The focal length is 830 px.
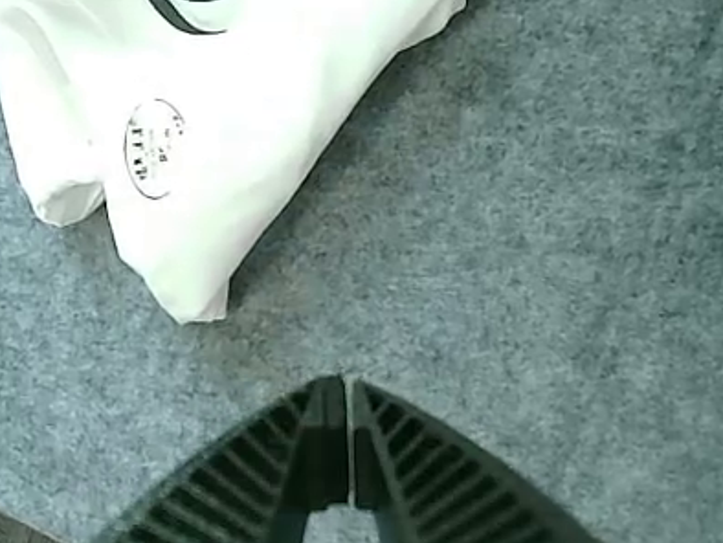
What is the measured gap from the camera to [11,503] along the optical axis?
258mm

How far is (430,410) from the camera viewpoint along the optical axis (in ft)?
0.727

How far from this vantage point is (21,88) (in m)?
0.233

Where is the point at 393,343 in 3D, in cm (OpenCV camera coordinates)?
(0.9, 2.0, 22.5)

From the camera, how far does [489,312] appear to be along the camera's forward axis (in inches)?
8.59

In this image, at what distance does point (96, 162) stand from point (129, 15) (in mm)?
40

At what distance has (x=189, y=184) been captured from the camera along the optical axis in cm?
21.2

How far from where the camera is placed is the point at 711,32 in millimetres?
204

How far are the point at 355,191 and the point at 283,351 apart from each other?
49mm

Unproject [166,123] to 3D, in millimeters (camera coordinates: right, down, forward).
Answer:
(-50, -38, 215)

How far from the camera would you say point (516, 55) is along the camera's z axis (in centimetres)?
21.6

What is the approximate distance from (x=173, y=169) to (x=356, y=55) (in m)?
0.055

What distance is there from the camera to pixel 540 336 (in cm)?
21.5

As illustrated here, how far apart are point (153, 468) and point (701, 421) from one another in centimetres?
15.1

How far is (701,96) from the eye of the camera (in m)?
0.205

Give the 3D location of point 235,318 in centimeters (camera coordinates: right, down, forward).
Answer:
(-3.6, 1.3, 23.7)

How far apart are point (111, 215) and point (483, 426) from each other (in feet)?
0.372

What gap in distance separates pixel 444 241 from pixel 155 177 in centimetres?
7.7
